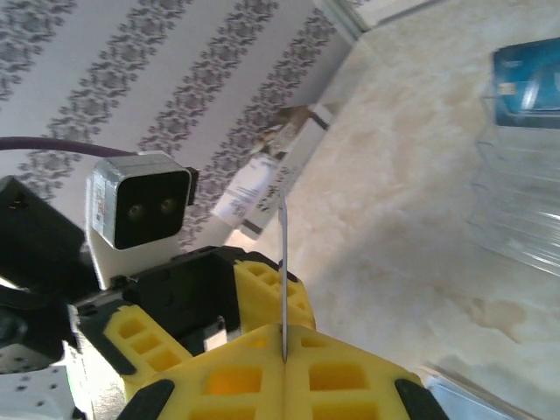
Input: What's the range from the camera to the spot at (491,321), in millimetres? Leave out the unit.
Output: 261
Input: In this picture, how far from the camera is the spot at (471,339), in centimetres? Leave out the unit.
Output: 26.5
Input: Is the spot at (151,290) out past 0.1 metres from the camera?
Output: yes
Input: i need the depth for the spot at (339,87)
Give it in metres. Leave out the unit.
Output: 0.687
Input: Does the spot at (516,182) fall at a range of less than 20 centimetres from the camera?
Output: no
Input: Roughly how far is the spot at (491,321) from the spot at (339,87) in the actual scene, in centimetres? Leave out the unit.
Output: 54.4
